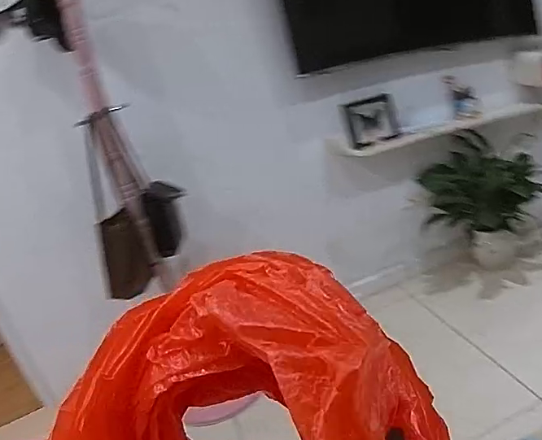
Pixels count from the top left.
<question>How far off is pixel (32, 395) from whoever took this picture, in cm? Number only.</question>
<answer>225</answer>
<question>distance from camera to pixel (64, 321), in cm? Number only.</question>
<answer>180</answer>
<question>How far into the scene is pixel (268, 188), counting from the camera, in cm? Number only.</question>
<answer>185</answer>
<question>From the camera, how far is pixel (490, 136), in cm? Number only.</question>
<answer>199</answer>
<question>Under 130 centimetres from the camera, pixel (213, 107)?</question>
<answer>No</answer>
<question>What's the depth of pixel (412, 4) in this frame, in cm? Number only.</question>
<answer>174</answer>
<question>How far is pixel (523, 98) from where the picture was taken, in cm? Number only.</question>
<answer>199</answer>
